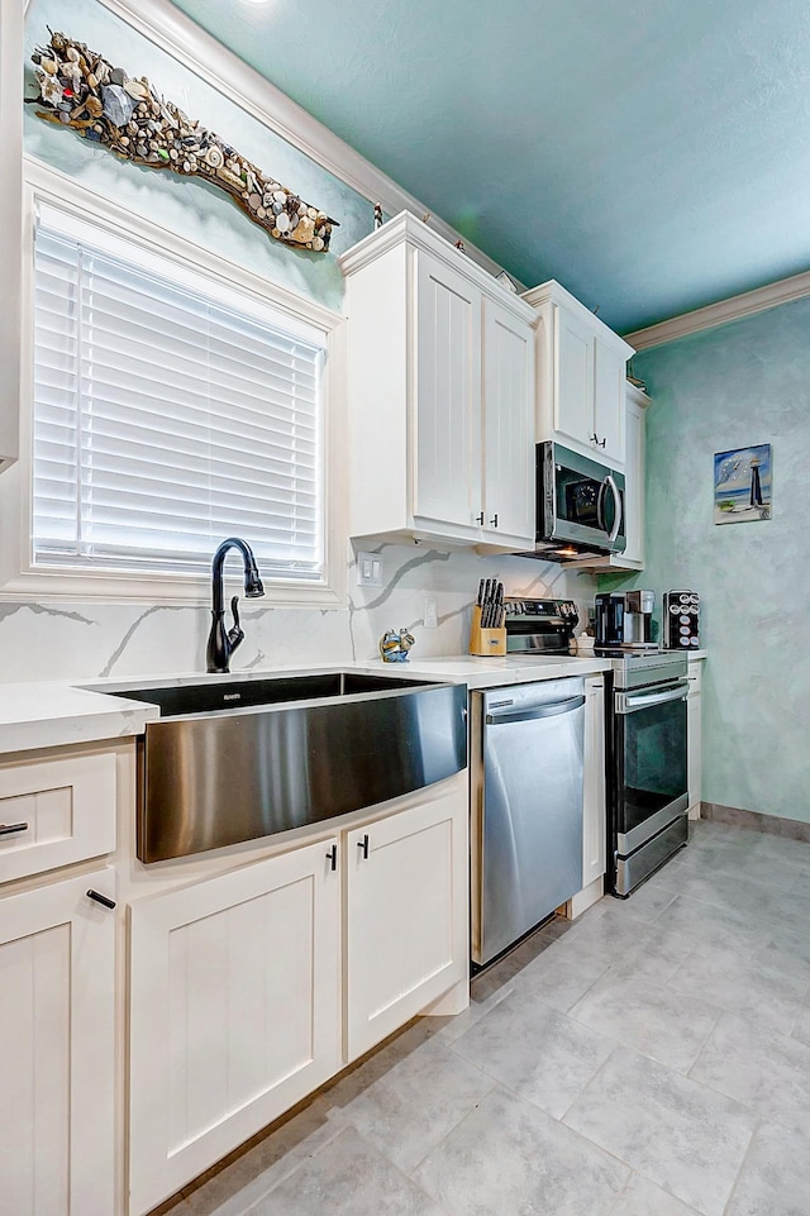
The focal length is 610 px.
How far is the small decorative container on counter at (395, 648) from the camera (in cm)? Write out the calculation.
Edge pixels: (379, 644), (414, 644)
Physical span across the line of sight ≈ 13.2 cm
Apparent span = 414 − 379 = 35 px
Distance from the camera = focal length × physical span ÷ apparent span = 610 × 13.2 ÷ 35 = 230.1 cm
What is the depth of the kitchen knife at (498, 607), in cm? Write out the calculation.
Edge pixels: (498, 581), (498, 628)
Physical span across the line of sight ≈ 21.1 cm
Apparent span = 628 − 581 = 47 px
Distance from the camera = focal length × physical span ÷ apparent span = 610 × 21.1 ÷ 47 = 273.9 cm
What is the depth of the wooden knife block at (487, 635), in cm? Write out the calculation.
Edge pixels: (480, 606), (480, 657)
Physical span across the line of sight ≈ 21.9 cm
Apparent span = 657 − 606 = 51 px
Distance from the camera = focal length × physical span ÷ apparent span = 610 × 21.9 ÷ 51 = 261.9 cm
